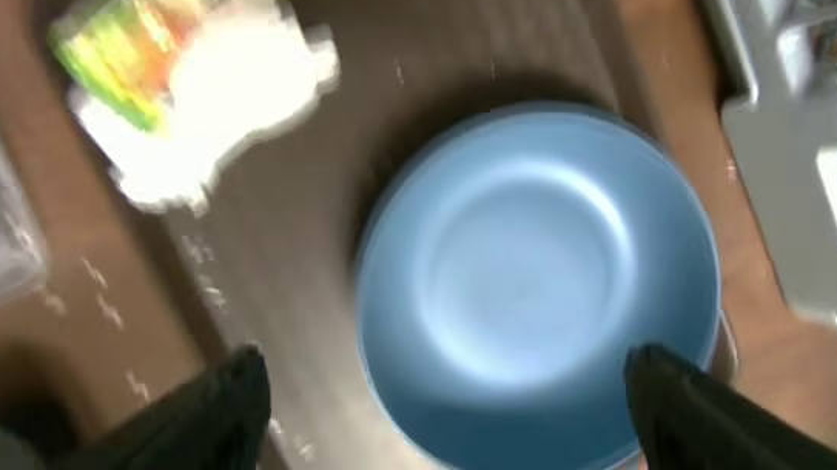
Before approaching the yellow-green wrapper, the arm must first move 13.3 centimeters left and 4.6 centimeters up.
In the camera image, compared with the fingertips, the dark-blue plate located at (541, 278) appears higher.
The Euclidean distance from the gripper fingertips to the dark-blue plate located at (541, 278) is 22.5 centimeters.
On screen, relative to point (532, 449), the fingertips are higher.
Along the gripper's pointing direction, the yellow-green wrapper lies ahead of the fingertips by 19.5 centimeters.
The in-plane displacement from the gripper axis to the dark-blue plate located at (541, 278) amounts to 6.1 centimeters right and 11.2 centimeters down.
